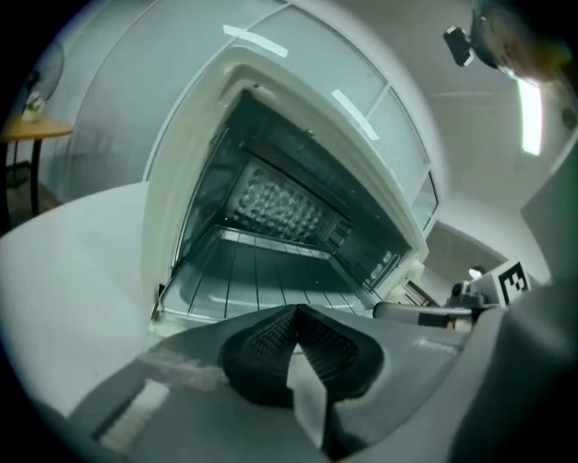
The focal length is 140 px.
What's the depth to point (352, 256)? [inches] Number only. 12.2
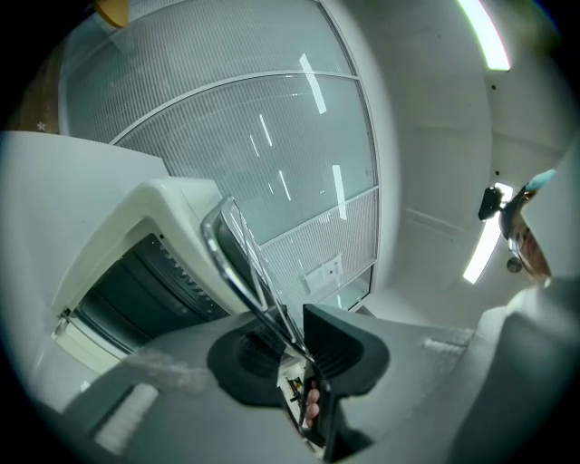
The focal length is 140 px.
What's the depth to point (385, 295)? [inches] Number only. 84.5
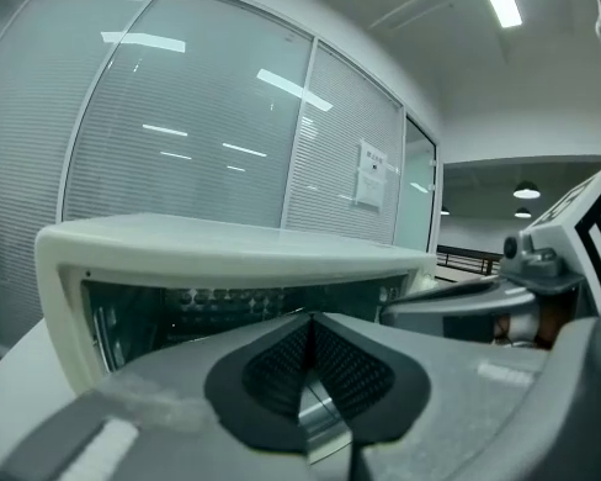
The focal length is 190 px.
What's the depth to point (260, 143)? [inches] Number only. 33.2
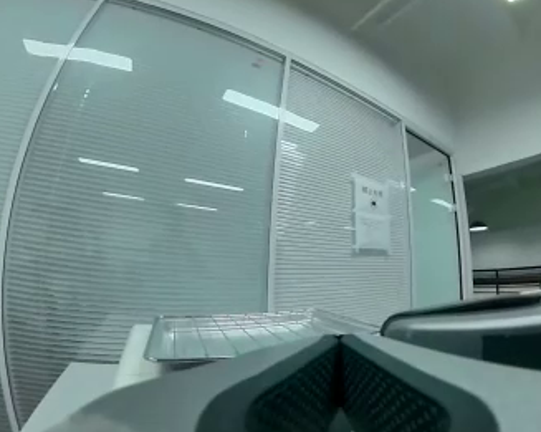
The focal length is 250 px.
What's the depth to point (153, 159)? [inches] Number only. 39.3
